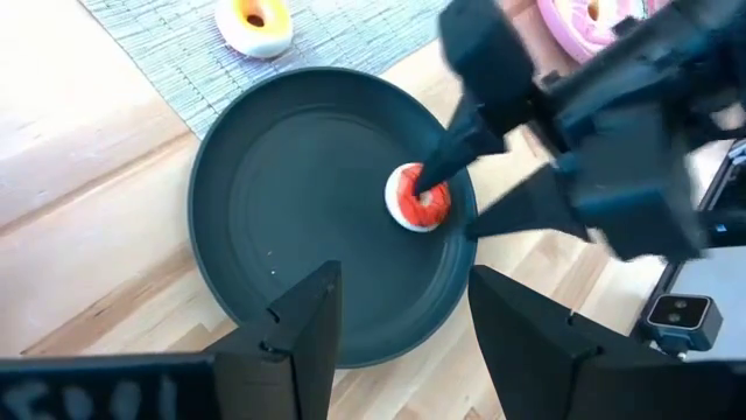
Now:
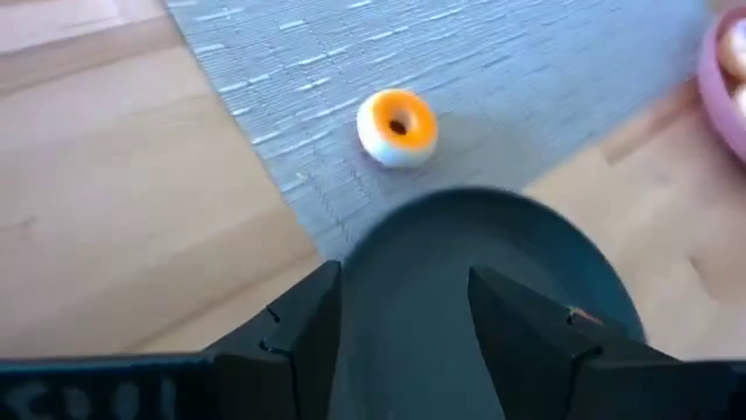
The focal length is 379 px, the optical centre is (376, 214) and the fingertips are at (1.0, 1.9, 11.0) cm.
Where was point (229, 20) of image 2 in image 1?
out of view
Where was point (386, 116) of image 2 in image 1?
[243, 9]
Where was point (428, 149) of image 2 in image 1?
[285, 39]
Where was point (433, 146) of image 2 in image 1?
[290, 36]
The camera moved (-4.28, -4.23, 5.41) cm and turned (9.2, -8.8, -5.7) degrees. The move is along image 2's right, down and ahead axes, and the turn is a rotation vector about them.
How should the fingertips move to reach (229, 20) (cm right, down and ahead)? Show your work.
Same point in image 1: out of view, so can't triangulate
Estimated depth ≈ 22.7 cm
Right of the camera ≈ -8.9 cm
Down from the camera ≈ -11.8 cm
From the fingertips = (right, down, depth) - fingertips = (-8.9, -11.8, 22.7) - (1.0, 1.9, 11.0) = (-9.9, -13.7, 11.7) cm
Would closing now pinch that exact spot? no
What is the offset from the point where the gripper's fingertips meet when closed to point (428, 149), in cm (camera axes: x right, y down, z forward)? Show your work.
Same point in image 1: (285, 39)
Lens distortion: small
With the camera's turn undone = (285, 39) rotated by (-9.2, 8.8, 5.7) degrees = (362, 106)
Parallax in x = 362 - 428 = -66 px
Pixels from centre = 362 - 376 = -14 px
Depth = (focal length * move right - pixels from centre * move ahead) / parallax = (379 * (-4.28) - (-14) * 5.41) / (-66) = (-1622.12 - (-75.74)) / (-66) = -1546.38 / (-66) = 23.4 cm
Right of the camera = (x - centre x) * depth / focal length = (428 - 376) * 23.4 / 379 = 3.2 cm
Down from the camera = (y - centre y) * depth / focal length = (149 - 214) * 23.4 / 379 = -4.0 cm
From the fingertips = (right, down, depth) - fingertips = (3.2, -4.0, 23.4) - (1.0, 1.9, 11.0) = (2.2, -5.9, 12.4) cm
Would closing now pinch that exact spot? no
